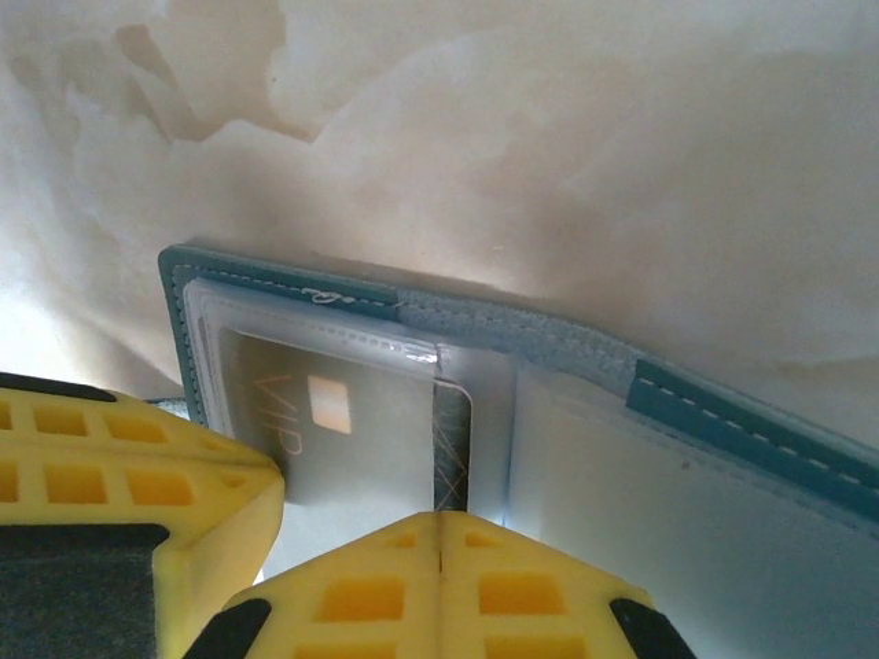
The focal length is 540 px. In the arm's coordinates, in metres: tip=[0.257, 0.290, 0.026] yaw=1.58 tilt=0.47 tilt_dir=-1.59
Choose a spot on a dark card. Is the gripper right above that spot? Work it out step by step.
Dark card: at (451, 453)
Going straight down, the gripper lands at: (457, 518)
Offset right in the picture ≈ -0.002 m
Offset up in the picture ≈ 0.014 m
Picture right, in the arm's axes = (cos(yaw), sin(yaw)) = (cos(1.58), sin(1.58)) = (-0.009, 1.000)
Picture up, in the arm's axes = (-sin(yaw), cos(yaw)) = (-1.000, -0.009)
Move = offset right × picture right + offset up × picture up = -0.002 × (-0.009, 1.000) + 0.014 × (-1.000, -0.009) = (-0.014, -0.002) m
New position = tip + move = (0.257, 0.290) + (-0.014, -0.002) = (0.243, 0.288) m
Distance to move = √((-0.014)² + (-0.002)²) = 0.014 m
Lined up (within 0.02 m)? 0.014 < 0.02, so yes
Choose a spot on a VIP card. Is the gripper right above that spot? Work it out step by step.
VIP card: at (316, 412)
Going straight down, the gripper lands at: (457, 518)
Offset right in the picture ≈ -0.030 m
Offset up in the picture ≈ 0.015 m
Picture right, in the arm's axes = (cos(yaw), sin(yaw)) = (cos(1.58), sin(1.58)) = (-0.009, 1.000)
Picture up, in the arm's axes = (-sin(yaw), cos(yaw)) = (-1.000, -0.009)
Move = offset right × picture right + offset up × picture up = -0.030 × (-0.009, 1.000) + 0.015 × (-1.000, -0.009) = (-0.015, -0.030) m
New position = tip + move = (0.257, 0.290) + (-0.015, -0.030) = (0.242, 0.260) m
Distance to move = √((-0.015)² + (-0.030)²) = 0.034 m
Lined up (within 0.02 m)? 0.034 ≥ 0.02, so no
